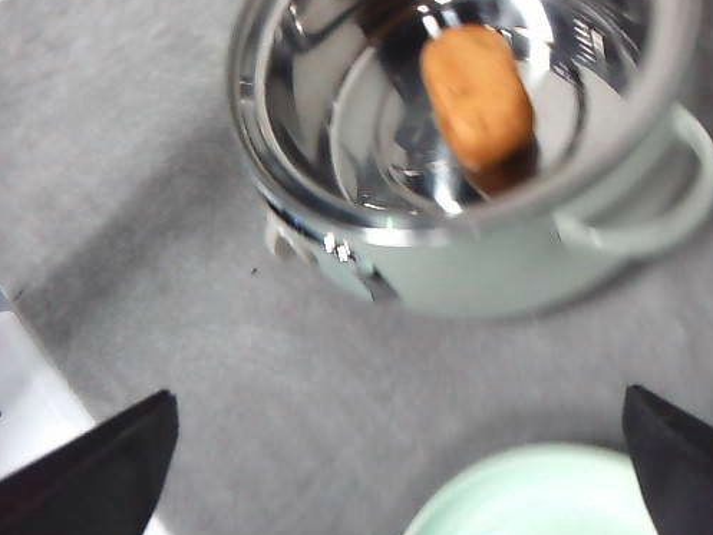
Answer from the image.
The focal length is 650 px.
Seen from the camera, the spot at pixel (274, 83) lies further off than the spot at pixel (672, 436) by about 26 centimetres.
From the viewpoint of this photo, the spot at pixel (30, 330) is 53 centimetres away.
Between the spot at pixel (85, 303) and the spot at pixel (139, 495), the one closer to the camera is the spot at pixel (139, 495).
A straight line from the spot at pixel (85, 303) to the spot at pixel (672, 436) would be 49 centimetres long.
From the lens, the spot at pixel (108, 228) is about 54 centimetres away.
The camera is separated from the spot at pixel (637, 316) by 36 centimetres.
